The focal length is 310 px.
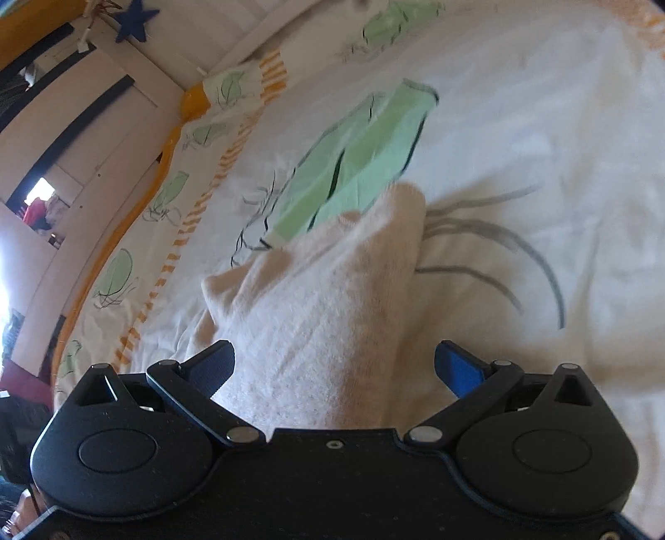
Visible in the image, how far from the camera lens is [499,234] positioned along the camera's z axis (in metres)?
0.146

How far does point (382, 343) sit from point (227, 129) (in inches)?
33.40

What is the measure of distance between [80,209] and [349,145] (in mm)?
941

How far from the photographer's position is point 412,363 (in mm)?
142

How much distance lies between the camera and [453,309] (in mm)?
143

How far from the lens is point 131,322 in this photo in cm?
51.2

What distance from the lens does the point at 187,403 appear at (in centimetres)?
6.6

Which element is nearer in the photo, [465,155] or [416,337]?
[416,337]

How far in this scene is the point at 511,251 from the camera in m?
0.135

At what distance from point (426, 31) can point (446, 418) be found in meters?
0.606

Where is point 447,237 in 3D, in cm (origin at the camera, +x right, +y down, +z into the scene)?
(6.3, -2.0, 16.9)

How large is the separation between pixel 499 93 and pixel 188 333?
41.1 centimetres

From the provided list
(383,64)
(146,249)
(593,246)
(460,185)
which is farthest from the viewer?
(146,249)

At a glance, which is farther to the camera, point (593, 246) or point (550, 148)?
point (550, 148)

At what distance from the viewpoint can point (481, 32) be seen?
0.298 meters

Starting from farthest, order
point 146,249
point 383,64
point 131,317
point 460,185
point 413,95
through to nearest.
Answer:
1. point 146,249
2. point 131,317
3. point 383,64
4. point 413,95
5. point 460,185

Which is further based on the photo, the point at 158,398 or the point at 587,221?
the point at 587,221

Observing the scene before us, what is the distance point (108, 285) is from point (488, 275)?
0.745 meters

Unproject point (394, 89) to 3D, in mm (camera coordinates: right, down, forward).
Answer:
(72, -231, 340)

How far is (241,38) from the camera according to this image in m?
0.833

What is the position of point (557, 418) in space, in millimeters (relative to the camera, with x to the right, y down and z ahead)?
(50, 33, 52)

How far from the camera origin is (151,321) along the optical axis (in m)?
0.454

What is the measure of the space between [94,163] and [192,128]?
15.14 inches
